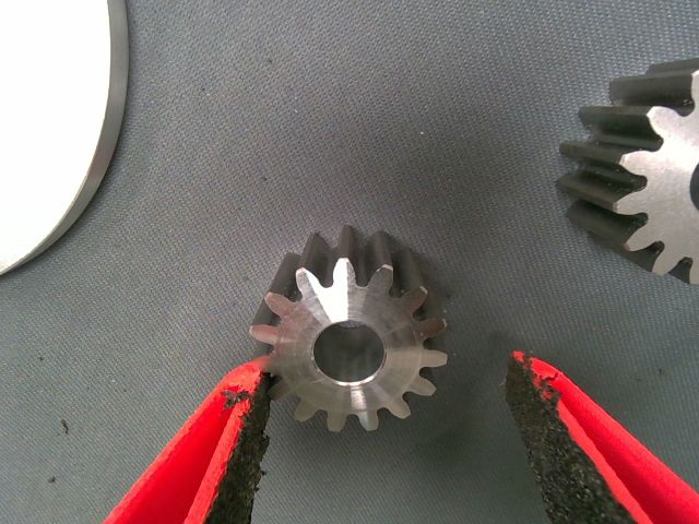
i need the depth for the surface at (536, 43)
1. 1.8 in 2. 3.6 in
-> 2.
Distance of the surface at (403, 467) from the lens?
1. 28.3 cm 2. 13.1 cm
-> 2.
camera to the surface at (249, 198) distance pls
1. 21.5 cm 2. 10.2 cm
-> 2.
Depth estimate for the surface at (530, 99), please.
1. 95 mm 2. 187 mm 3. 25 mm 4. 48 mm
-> 1.
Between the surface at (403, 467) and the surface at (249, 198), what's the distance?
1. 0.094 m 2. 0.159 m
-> 1.
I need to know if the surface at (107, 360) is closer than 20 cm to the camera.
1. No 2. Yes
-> 2.
